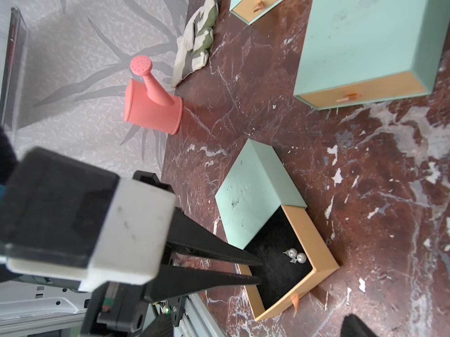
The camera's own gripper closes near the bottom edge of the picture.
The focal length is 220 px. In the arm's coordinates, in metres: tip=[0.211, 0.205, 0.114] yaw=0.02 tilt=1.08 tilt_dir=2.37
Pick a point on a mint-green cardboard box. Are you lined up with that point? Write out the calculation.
Mint-green cardboard box: pixel (258, 188)
Spot straight below the gripper: (375, 294)
Error right in the picture ≈ -0.085 m
Error up in the picture ≈ 0.084 m
Picture right, in the arm's axes = (cos(yaw), sin(yaw)) = (cos(0.02), sin(0.02)) = (1.000, 0.020)
Picture up, in the arm's axes = (-sin(yaw), cos(yaw)) = (-0.020, 1.000)
Move = error right · picture right + error up · picture up = -0.085 · (1.000, 0.020) + 0.084 · (-0.020, 1.000) = (-0.087, 0.082) m
New position = tip + move = (0.211, 0.205) + (-0.087, 0.082) = (0.124, 0.287) m
Distance to move = √((-0.087)² + 0.082²) = 0.120 m
Lined up (within 0.02 m)? 0.120 ≥ 0.02, so no
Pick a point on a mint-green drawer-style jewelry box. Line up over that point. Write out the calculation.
Mint-green drawer-style jewelry box: pixel (373, 44)
Spot straight below the gripper: (375, 294)
Error right in the picture ≈ 0.034 m
Error up in the picture ≈ 0.147 m
Picture right, in the arm's axes = (cos(yaw), sin(yaw)) = (cos(0.02), sin(0.02)) = (1.000, 0.020)
Picture up, in the arm's axes = (-sin(yaw), cos(yaw)) = (-0.020, 1.000)
Move = error right · picture right + error up · picture up = 0.034 · (1.000, 0.020) + 0.147 · (-0.020, 1.000) = (0.031, 0.148) m
New position = tip + move = (0.211, 0.205) + (0.031, 0.148) = (0.242, 0.353) m
Distance to move = √(0.031² + 0.148²) = 0.151 m
Already lined up (within 0.02 m)? 0.151 ≥ 0.02, so no
